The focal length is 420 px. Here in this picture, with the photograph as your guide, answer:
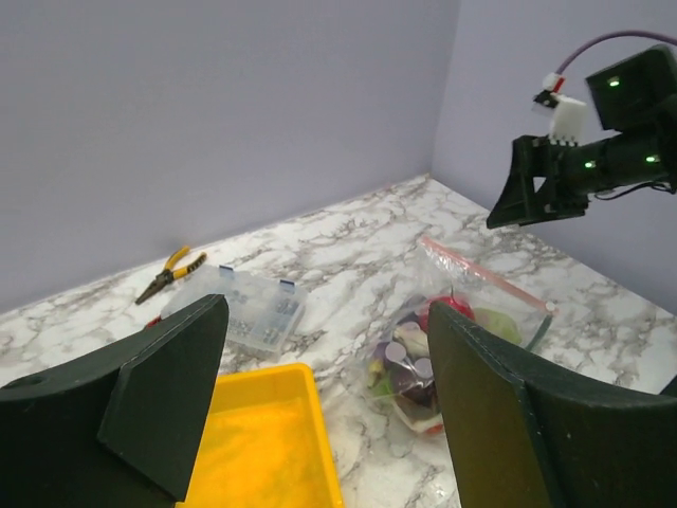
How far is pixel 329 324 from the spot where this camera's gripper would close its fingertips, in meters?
0.558

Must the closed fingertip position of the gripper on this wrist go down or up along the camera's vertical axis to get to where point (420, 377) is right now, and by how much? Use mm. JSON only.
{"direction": "down", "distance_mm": 123}

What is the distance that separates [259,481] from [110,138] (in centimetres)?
55.6

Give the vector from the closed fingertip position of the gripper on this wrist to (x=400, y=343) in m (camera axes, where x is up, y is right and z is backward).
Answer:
(-0.091, 0.083, -0.389)

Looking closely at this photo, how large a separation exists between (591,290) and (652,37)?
0.441 m

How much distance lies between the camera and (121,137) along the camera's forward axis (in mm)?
664

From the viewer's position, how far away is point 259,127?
0.800m

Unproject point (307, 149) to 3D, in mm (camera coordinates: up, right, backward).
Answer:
(236, -73, -894)

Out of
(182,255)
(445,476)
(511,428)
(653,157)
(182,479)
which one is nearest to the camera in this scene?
(511,428)

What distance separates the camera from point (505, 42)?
0.882 metres

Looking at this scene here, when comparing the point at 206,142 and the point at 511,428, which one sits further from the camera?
the point at 206,142

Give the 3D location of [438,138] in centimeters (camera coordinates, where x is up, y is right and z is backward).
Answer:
(32.6, 26.2, -111.6)

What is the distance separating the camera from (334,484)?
0.442 m

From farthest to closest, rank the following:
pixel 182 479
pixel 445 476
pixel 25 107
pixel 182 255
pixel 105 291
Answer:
pixel 182 255, pixel 105 291, pixel 25 107, pixel 445 476, pixel 182 479

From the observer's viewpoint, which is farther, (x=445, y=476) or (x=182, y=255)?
(x=182, y=255)

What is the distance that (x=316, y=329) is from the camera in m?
0.687

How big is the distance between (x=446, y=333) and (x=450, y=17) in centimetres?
101.6

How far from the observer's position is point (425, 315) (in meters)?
0.557

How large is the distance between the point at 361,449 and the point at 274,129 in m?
0.600

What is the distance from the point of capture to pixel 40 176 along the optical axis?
626 mm

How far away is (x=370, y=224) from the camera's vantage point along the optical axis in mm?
946

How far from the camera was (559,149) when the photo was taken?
48.2cm

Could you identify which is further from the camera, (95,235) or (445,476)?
(95,235)

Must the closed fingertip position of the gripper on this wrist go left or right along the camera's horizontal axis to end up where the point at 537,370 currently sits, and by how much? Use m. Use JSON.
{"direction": "right", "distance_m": 0.046}

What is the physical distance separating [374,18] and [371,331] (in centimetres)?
61.4

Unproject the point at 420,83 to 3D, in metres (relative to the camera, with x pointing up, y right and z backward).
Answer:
(0.420, 0.189, -0.985)

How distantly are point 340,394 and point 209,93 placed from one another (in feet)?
1.774
